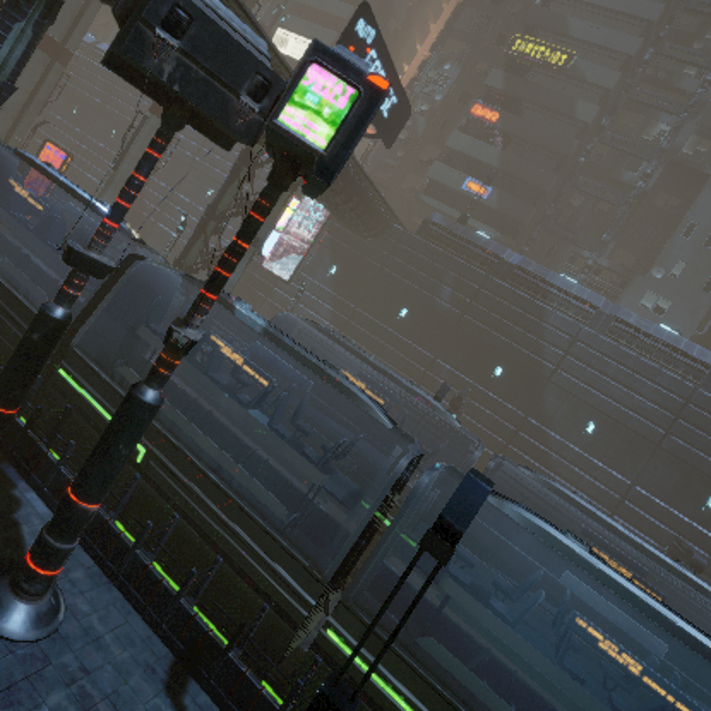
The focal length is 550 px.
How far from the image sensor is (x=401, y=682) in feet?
33.4

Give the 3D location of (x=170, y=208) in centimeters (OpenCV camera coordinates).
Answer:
(-1472, -1176, 4101)

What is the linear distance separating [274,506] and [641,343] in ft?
89.0

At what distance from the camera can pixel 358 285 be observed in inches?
1435

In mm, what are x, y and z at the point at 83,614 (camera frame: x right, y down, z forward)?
(-4521, 4183, 9277)

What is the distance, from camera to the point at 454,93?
48020 mm

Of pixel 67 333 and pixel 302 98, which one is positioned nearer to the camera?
pixel 302 98

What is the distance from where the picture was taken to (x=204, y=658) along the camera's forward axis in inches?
381

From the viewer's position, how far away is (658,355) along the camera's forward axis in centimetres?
3168

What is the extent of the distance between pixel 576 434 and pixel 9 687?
29.9 meters

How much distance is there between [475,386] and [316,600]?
24.5 metres

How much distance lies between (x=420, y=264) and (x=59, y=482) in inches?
1086

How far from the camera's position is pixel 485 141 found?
44397 millimetres

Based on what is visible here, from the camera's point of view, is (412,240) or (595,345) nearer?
(595,345)

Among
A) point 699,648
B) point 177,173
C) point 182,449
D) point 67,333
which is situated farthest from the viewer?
point 177,173

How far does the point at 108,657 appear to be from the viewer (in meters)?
8.94

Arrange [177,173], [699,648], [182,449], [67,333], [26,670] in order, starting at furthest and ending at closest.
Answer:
1. [177,173]
2. [67,333]
3. [182,449]
4. [699,648]
5. [26,670]

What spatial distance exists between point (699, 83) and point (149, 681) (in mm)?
49621

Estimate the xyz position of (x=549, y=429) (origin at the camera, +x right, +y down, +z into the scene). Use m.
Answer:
(10.69, 3.83, 33.01)

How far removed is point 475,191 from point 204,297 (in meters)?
39.9

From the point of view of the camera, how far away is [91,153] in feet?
144

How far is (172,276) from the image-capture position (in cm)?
1425

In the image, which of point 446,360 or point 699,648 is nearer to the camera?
point 699,648
